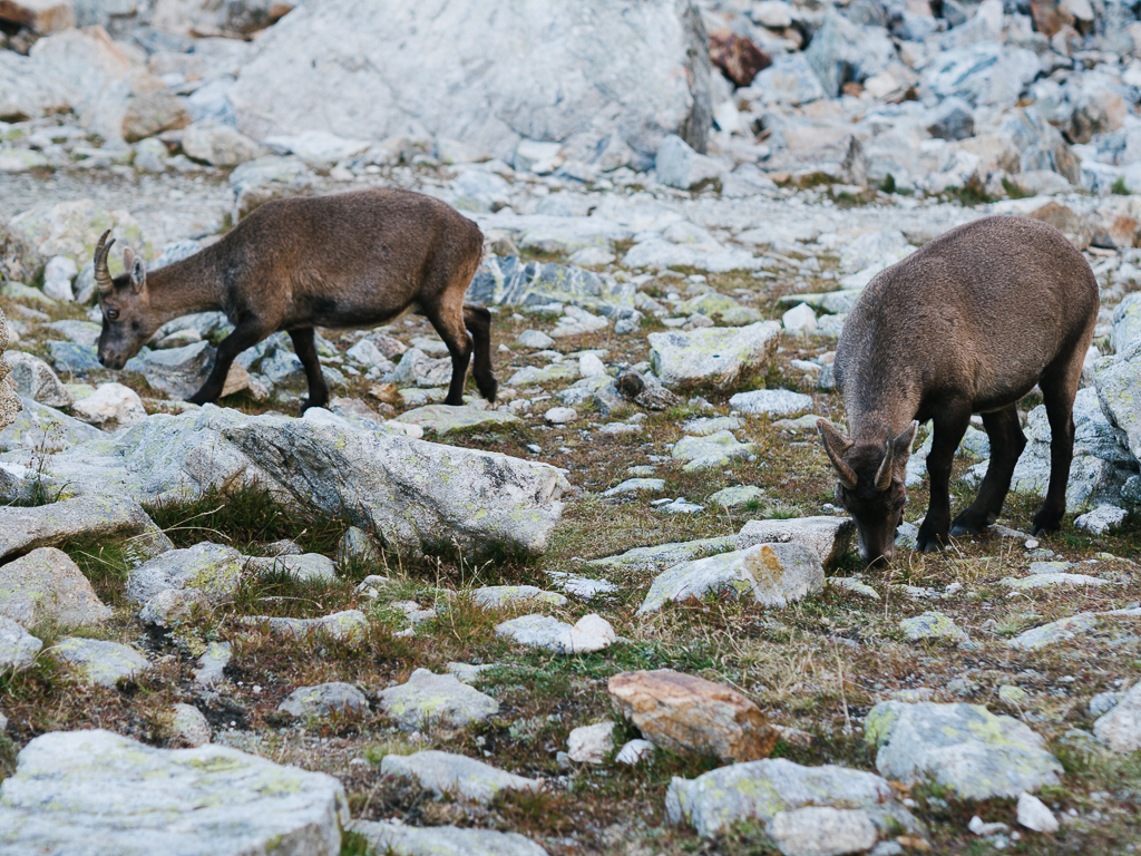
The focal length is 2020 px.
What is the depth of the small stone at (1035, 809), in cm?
646.5
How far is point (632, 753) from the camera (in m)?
7.785
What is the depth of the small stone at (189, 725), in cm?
799.6
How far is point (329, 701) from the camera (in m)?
8.586
